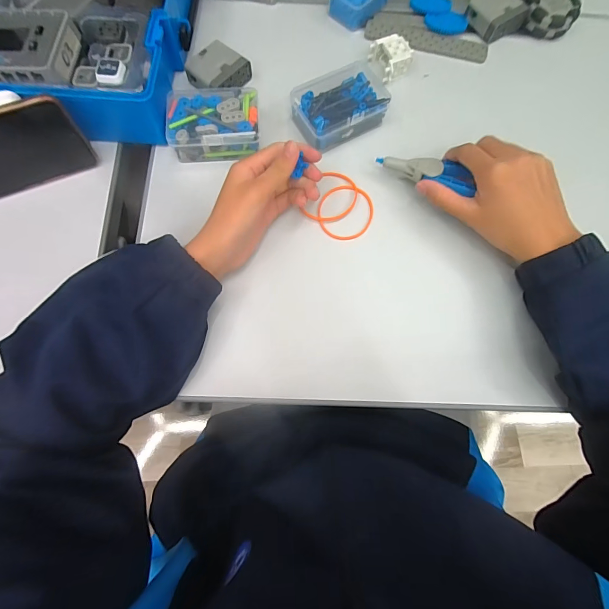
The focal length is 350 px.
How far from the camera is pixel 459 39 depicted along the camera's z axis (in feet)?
1.39

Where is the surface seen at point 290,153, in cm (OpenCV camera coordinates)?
(-1.3, -13.4, 30.7)

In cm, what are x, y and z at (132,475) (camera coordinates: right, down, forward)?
(-15.7, 15.5, 31.6)

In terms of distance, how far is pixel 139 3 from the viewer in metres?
0.34

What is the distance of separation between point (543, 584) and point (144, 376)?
296 mm

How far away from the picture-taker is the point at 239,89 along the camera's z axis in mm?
366

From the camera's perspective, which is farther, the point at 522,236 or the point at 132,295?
the point at 522,236

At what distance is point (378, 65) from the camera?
0.42 meters

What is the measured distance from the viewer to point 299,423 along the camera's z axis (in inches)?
16.54

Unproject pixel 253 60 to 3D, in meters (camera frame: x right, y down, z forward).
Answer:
(-0.060, -0.286, 0.406)

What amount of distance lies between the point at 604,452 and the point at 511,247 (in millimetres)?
195

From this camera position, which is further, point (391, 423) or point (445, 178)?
point (391, 423)

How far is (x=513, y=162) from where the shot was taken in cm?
29.8

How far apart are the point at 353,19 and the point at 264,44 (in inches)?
4.39

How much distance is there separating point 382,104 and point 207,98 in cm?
18.4

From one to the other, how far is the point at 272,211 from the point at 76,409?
0.779 ft

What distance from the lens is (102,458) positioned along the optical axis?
28.4cm

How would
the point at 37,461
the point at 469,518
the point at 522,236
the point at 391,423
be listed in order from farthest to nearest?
the point at 391,423 → the point at 522,236 → the point at 469,518 → the point at 37,461

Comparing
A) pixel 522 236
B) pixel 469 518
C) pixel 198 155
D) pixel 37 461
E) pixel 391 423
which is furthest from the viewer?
pixel 391 423

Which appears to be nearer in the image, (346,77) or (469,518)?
(469,518)

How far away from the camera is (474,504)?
0.28 meters

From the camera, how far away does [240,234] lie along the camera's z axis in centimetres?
30.6

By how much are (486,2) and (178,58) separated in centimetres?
37.0
